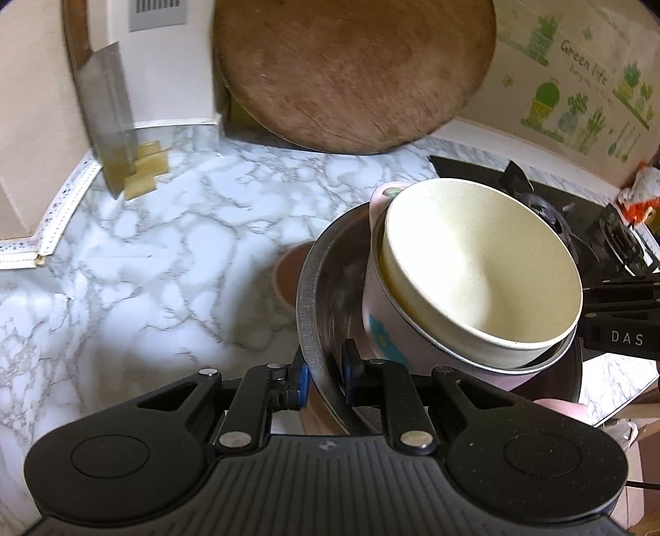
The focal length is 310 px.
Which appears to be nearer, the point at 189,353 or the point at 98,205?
the point at 189,353

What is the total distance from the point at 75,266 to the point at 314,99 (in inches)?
14.26

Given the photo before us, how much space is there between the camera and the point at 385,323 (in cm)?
12.8

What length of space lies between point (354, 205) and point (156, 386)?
0.997 feet

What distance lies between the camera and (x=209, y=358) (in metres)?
0.240

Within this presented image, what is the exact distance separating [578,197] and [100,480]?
0.949 m

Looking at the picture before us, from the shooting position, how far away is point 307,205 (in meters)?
0.372

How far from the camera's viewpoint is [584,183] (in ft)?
2.180

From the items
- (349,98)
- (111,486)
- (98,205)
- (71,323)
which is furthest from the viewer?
(349,98)

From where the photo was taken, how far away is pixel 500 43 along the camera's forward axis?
0.390m

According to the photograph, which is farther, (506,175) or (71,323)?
(506,175)

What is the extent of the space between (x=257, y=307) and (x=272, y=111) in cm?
27.1

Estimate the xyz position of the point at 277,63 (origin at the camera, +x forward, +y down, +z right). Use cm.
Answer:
(31.5, -26.2, -6.1)

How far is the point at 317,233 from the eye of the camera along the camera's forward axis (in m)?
0.345

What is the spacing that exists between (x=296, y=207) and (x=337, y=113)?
0.156 meters

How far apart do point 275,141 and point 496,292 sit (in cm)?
40.9

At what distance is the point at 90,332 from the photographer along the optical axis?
225 mm

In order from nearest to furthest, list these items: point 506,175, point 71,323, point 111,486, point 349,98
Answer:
1. point 111,486
2. point 71,323
3. point 349,98
4. point 506,175

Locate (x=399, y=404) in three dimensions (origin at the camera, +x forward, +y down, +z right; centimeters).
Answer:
(7.3, 3.3, 1.9)

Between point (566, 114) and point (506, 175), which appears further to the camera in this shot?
point (566, 114)

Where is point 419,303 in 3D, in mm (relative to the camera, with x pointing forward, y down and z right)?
(112, 11, 35)

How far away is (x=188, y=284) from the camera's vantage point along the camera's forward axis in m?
0.279

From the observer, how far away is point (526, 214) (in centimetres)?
15.1
